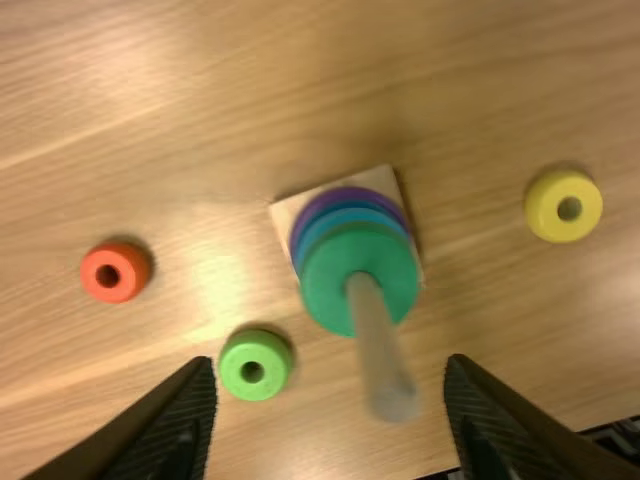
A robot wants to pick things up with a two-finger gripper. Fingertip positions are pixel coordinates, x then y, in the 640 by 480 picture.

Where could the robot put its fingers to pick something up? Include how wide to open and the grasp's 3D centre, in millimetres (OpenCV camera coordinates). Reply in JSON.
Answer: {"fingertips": [[208, 347], [303, 371]], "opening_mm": 74, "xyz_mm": [-51, 93, 297]}

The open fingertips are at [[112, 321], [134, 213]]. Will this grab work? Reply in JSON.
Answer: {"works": true}

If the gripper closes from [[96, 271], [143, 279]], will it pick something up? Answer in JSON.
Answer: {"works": false, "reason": "too_narrow"}

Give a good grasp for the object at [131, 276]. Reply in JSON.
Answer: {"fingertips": [[92, 230], [148, 305]]}

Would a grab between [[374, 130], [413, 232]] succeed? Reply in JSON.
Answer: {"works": false, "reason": "finger_hits_object"}

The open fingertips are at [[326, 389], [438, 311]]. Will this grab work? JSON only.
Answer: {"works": true}

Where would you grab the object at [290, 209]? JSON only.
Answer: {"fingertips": [[306, 337], [436, 306]]}

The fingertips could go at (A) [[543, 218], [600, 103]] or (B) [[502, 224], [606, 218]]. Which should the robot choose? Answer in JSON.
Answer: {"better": "B", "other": "finger_hits_object"}

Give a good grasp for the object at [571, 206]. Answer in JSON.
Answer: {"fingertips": [[538, 252], [573, 156]]}

